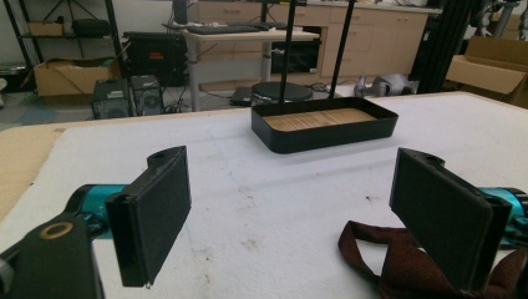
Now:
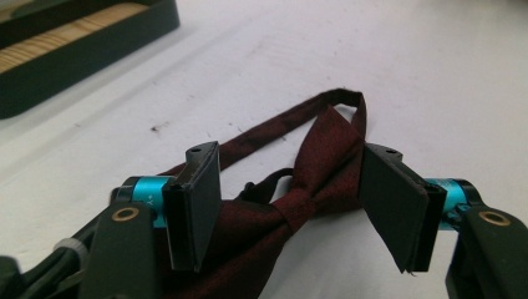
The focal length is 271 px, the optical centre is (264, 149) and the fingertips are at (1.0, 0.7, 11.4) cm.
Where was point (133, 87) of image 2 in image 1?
[355, 165]
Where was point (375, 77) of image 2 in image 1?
out of view
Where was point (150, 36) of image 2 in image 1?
[370, 136]
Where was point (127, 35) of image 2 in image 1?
[358, 131]
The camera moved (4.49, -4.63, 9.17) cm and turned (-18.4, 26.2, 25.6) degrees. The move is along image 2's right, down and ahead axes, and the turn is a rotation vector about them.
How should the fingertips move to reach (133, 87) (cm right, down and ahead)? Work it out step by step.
Match in image 1: (355, 165)
Lens distortion: small
Corrected for the turn = (355, 165) rotated by (18.4, -26.2, -25.6) degrees = (210, 65)
Parallax in x = 210 - 133 = 77 px
Pixels from centre = 210 - 264 = -54 px
Depth = (focal length · move right - pixels from centre · move ahead) / parallax = (271 · 4.49 - (-54) · 9.17) / 77 = (1216.79 - (-495.18)) / 77 = 1711.97 / 77 = 22.2 cm
Right of the camera = (x - centre x) · depth / focal length = (133 - 264) · 22.2 / 271 = -10.7 cm
Down from the camera = (y - centre y) · depth / focal length = (87 - 149) · 22.2 / 271 = -5.1 cm
From the fingertips = (right, down, depth) - fingertips = (-10.7, -5.1, 22.2) - (1.0, 0.7, 11.4) = (-11.7, -5.8, 10.8) cm
Between the fingers? no
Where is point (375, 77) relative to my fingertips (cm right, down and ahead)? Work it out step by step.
Match in image 1: out of view, so can't triangulate
Depth by eye ≈ 22.4 cm
Right of the camera = (x - centre x) · depth / focal length = (375 - 264) · 22.4 / 271 = 9.2 cm
Down from the camera = (y - centre y) · depth / focal length = (77 - 149) · 22.4 / 271 = -6.0 cm
From the fingertips = (right, down, depth) - fingertips = (9.2, -6.0, 22.4) - (1.0, 0.7, 11.4) = (8.2, -6.7, 11.0) cm
Between the fingers? no
